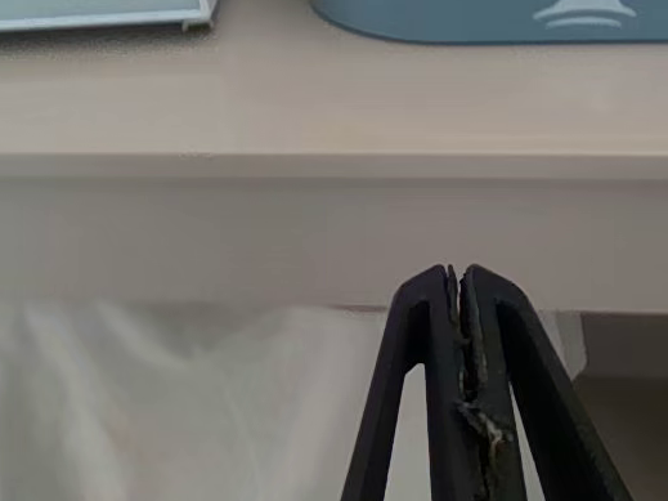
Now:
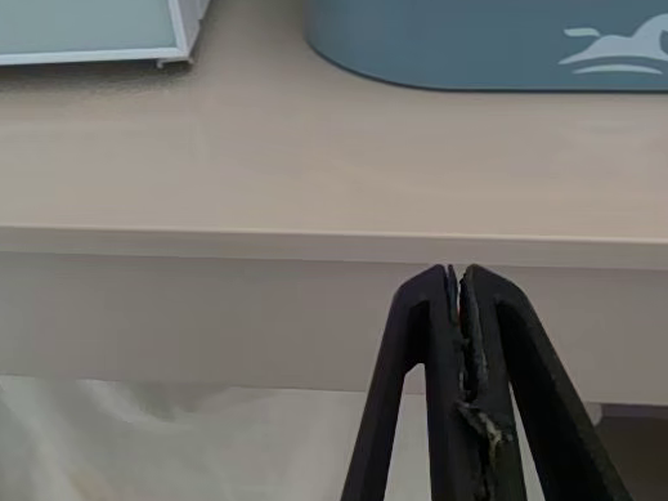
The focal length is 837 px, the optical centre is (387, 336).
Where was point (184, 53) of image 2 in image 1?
[206, 16]
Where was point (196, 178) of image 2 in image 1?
[219, 114]
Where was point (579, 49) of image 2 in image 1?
[549, 4]
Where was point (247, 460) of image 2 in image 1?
[260, 396]
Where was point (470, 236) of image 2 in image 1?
[453, 152]
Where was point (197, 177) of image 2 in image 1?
[220, 114]
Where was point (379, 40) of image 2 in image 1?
[375, 1]
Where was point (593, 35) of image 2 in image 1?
out of view
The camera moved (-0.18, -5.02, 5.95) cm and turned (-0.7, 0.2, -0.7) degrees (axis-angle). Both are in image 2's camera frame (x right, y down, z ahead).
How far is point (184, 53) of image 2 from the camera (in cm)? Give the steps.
Same point in image 1: (206, 16)
Lens distortion: small
Corrected for the turn = (206, 16) rotated by (0.7, -0.2, 0.7) degrees = (206, 2)
Parallax in y = 2 - 53 = -51 px
Pixels from centre = 2 - 336 = -334 px
Depth = (focal length × move down - pixels from centre × move ahead) / parallax = (837 × (-5.02) - (-334) × 5.95) / (-51) = (-4201.74 - (-1987.3)) / (-51) = -2214.44 / (-51) = 43.4 cm
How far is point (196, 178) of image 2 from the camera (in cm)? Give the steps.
Same point in image 1: (219, 114)
Lens distortion: small
Corrected for the turn = (219, 114) rotated by (0.7, -0.2, 0.7) degrees = (218, 101)
Parallax in y = 101 - 178 = -77 px
Pixels from centre = 101 - 336 = -235 px
Depth = (focal length × move down - pixels from centre × move ahead) / parallax = (837 × (-5.02) - (-235) × 5.95) / (-77) = (-4201.74 - (-1398.25)) / (-77) = -2803.49 / (-77) = 36.4 cm
